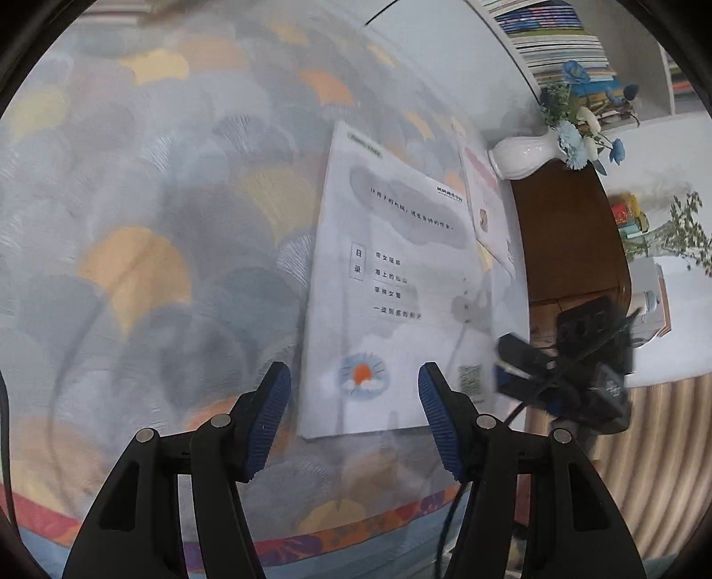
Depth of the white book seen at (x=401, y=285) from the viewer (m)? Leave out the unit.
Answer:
0.220
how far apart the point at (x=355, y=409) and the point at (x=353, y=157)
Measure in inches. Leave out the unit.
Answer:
7.7
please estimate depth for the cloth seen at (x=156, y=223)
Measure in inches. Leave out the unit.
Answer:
4.4
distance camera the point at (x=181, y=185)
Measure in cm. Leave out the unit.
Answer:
12.1
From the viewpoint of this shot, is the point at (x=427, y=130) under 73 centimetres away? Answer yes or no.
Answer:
yes
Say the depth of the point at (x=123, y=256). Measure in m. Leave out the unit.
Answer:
0.098
